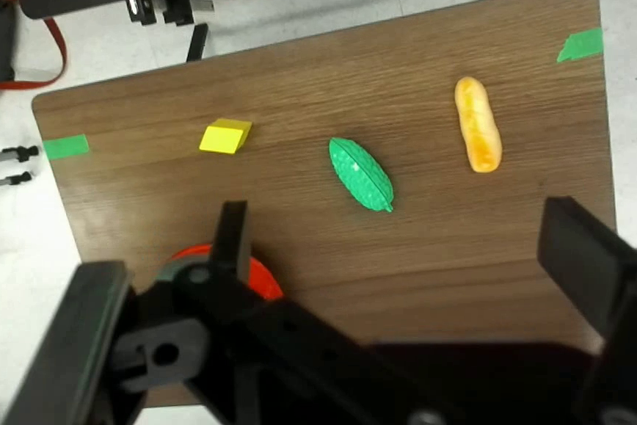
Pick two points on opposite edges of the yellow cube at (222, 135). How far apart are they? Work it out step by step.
Physical span ~ 4.9 cm
Edge pixels: (204, 133), (246, 138)
Span in the image = sqrt((246 - 204)**2 + (138 - 133)**2) = 42 px
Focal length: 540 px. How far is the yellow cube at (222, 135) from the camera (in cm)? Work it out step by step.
Distance = focal length * physical span / span in the image = 540 * 4.9 / 42 = 63.0 cm
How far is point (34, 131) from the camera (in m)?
1.523
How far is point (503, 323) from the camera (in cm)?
61.9
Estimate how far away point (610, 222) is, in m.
0.565
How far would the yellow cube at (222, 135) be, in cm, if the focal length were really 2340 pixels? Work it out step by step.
Distance = focal length * physical span / span in the image = 2340 * 4.9 / 42 = 273.0 cm
